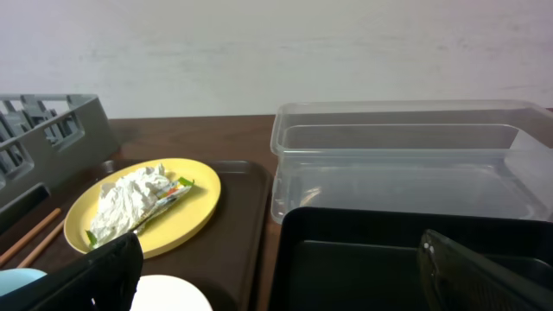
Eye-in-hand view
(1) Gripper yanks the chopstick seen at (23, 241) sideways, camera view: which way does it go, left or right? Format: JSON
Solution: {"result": "right"}
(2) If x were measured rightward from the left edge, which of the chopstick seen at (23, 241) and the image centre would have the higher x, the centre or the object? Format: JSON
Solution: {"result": "the centre"}
